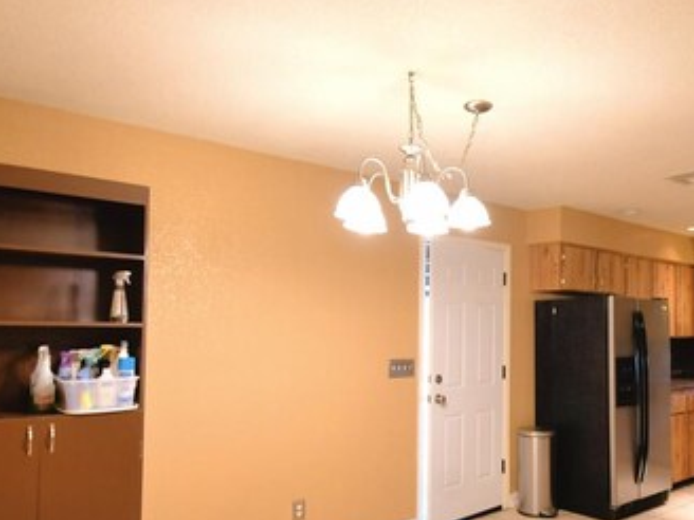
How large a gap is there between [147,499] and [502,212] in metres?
3.17

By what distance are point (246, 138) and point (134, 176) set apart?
23.4 inches

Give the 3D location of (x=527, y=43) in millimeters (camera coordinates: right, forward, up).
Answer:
(651, 2115, 767)

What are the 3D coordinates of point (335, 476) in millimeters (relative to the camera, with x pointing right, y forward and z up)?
(-57, 3764, -1376)

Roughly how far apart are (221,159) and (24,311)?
48.3 inches

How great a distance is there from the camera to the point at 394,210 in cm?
420

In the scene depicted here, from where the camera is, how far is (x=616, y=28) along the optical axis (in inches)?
76.9

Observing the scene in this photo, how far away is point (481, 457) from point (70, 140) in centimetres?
336

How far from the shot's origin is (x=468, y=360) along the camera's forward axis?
4.44 m

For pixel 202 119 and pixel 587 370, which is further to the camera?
pixel 587 370

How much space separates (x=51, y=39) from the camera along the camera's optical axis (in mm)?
2468

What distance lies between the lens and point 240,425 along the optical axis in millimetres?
3476

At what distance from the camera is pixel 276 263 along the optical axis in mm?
3687

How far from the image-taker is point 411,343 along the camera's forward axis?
4140mm

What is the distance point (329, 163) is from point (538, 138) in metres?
1.34

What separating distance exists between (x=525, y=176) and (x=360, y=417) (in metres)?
1.92

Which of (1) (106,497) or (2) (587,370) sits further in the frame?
(2) (587,370)

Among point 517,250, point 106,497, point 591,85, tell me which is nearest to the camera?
point 591,85

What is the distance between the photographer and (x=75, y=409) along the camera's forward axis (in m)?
2.85

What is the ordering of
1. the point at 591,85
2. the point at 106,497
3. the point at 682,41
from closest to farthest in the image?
1. the point at 682,41
2. the point at 591,85
3. the point at 106,497

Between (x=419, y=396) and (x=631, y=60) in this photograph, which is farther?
(x=419, y=396)

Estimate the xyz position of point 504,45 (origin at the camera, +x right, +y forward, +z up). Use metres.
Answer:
(0.57, 2.15, 0.76)

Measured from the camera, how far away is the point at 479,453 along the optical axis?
444 cm
